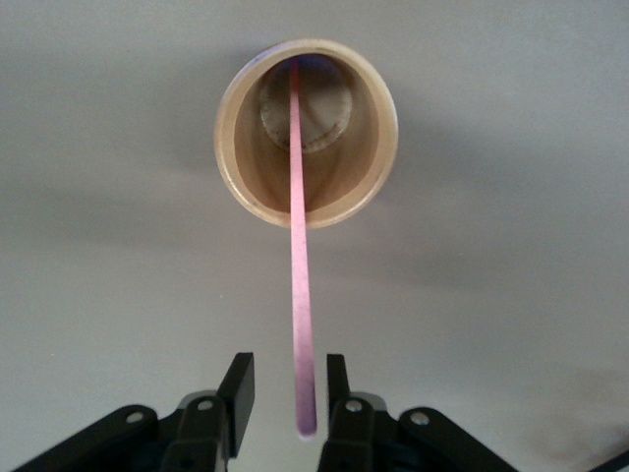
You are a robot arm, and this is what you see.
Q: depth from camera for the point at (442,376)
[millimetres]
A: Estimated at 409mm.
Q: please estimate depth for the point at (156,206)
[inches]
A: Estimated at 12.3in.
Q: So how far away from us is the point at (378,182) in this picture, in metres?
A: Close to 0.177m.
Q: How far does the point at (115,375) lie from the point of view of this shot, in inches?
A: I'd say 15.4in.
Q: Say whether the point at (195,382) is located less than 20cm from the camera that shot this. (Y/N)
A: N
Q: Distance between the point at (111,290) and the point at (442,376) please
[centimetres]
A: That's roughly 34.5cm.
